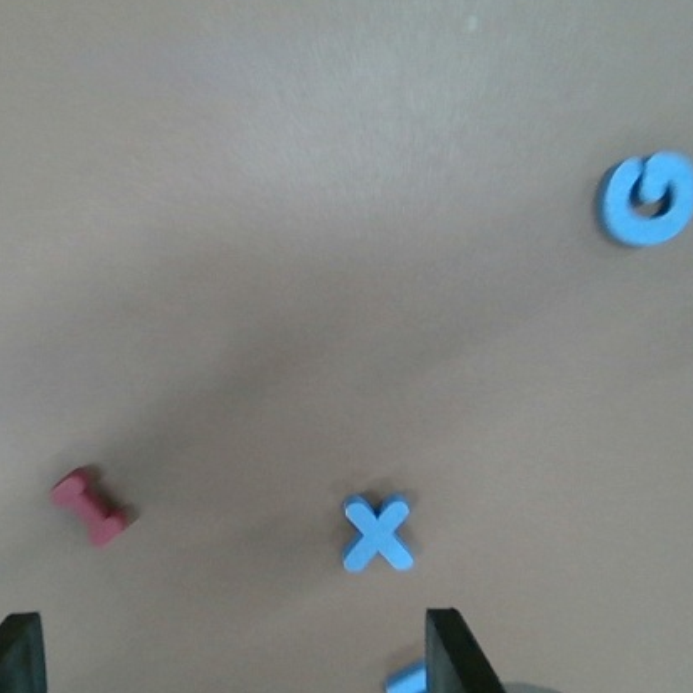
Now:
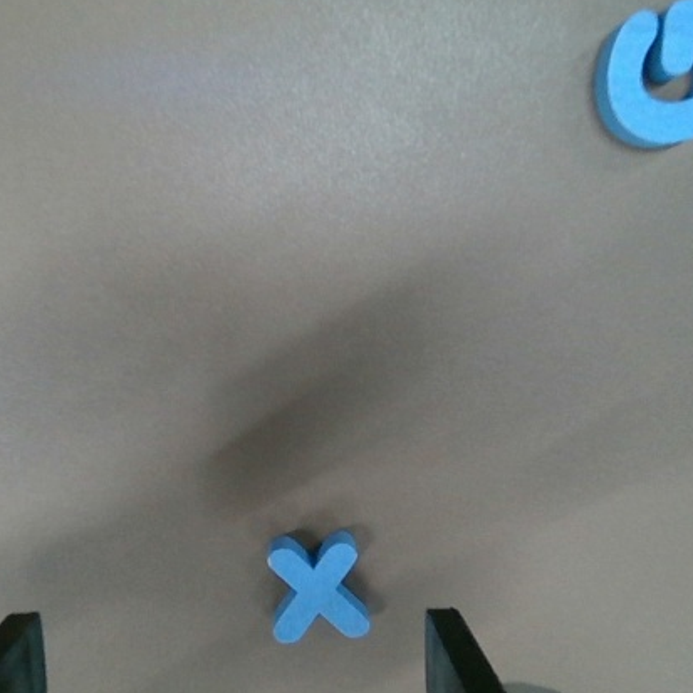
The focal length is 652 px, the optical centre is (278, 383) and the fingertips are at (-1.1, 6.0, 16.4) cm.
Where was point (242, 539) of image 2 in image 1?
[326, 494]
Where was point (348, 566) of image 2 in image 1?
[401, 518]
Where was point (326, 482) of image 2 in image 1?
[388, 458]
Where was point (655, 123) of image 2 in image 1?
[636, 230]
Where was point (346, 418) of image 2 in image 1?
[408, 415]
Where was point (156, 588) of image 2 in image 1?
[261, 525]
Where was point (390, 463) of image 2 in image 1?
[436, 449]
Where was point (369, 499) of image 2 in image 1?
[420, 473]
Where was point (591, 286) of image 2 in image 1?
[586, 332]
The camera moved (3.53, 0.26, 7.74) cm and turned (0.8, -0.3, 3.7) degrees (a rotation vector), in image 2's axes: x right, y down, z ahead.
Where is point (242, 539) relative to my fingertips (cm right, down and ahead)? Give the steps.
In image 1: (326, 494)
Lens distortion: small
Corrected for the turn = (326, 494) rotated by (-0.8, 0.3, -3.7) degrees = (337, 500)
Parallax in x = 337 - 242 = 95 px
Pixels from centre = 337 - 278 = 59 px
Depth = (focal length * move right - pixels from centre * move ahead) / parallax = (652 * 3.53 - 59 * 7.74) / 95 = (2301.56 - 456.66) / 95 = 1844.9 / 95 = 19.4 cm
Right of the camera = (x - centre x) * depth / focal length = (242 - 278) * 19.4 / 652 = -1.1 cm
Down from the camera = (y - centre y) * depth / focal length = (539 - 383) * 19.4 / 652 = 4.6 cm
From the fingertips = (right, down, depth) - fingertips = (-1.1, 4.6, 19.4) - (-1.1, 6.0, 16.4) = (0.0, -1.4, 3.0) cm
Between the fingers? no
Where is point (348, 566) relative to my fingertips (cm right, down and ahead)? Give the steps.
In image 1: (401, 518)
Lens distortion: small
Corrected for the turn = (401, 518) rotated by (-0.8, 0.3, -3.7) degrees = (414, 519)
Parallax in x = 414 - 348 = 66 px
Pixels from centre = 414 - 278 = 136 px
Depth = (focal length * move right - pixels from centre * move ahead) / parallax = (652 * 3.53 - 136 * 7.74) / 66 = (2301.56 - 1052.64) / 66 = 1248.92 / 66 = 18.9 cm
Right of the camera = (x - centre x) * depth / focal length = (348 - 278) * 18.9 / 652 = 2.0 cm
Down from the camera = (y - centre y) * depth / focal length = (566 - 383) * 18.9 / 652 = 5.3 cm
From the fingertips = (right, down, depth) - fingertips = (2.0, 5.3, 18.9) - (-1.1, 6.0, 16.4) = (3.1, -0.7, 2.5) cm
Between the fingers? no
